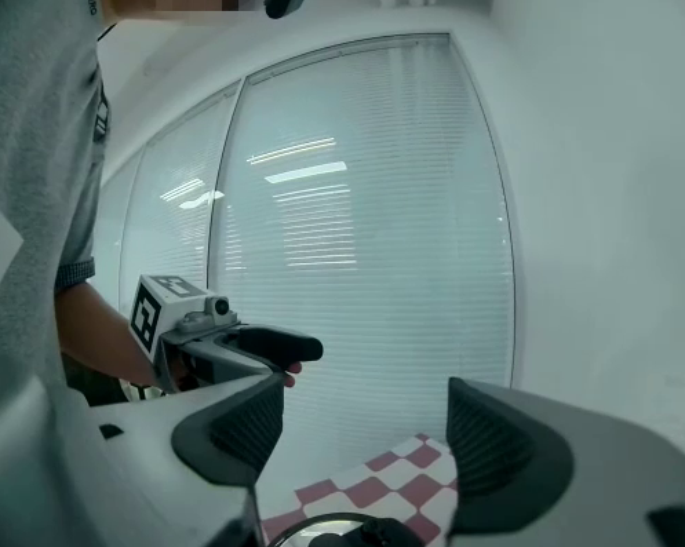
The z-distance from the camera to the spot at pixel column 246, row 294 is 28.4 inches.
As for the spot at pixel column 356, row 115 and the spot at pixel column 547, row 179, the farther away is the spot at pixel column 356, row 115.
From the lens, the spot at pixel column 549, row 339 is about 15.5 inches away.
The spot at pixel column 385, row 309 sits 22.5 inches from the camera.
The image puts the spot at pixel column 487, row 192 at a depth of 19.9 inches.
The depth of the spot at pixel column 461, row 429 is 2.5 inches.
A string stretched from the spot at pixel column 385, row 309 to the spot at pixel column 461, row 429 would measure 20.3 inches.
